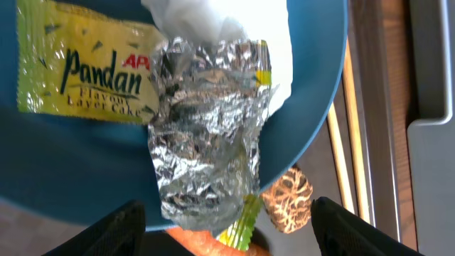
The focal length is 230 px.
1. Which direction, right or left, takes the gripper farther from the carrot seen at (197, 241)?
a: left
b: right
b: right
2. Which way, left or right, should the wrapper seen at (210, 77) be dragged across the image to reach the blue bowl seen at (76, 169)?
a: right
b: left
b: left
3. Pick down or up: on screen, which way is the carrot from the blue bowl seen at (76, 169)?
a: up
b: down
b: down
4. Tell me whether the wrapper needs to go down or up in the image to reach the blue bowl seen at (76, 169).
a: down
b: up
a: down
